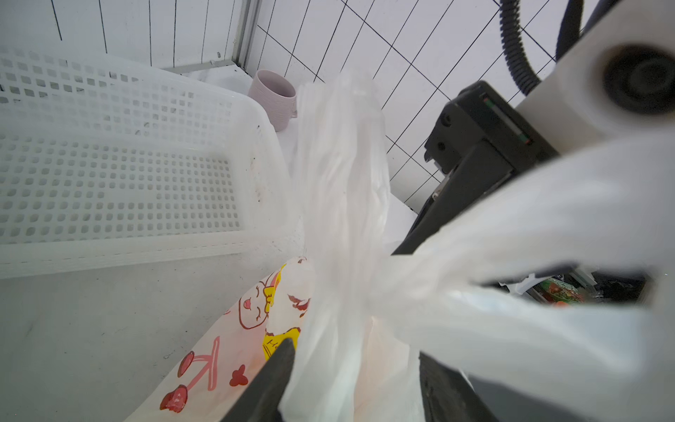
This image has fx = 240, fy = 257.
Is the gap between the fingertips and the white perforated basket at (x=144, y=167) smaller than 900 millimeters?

Yep.

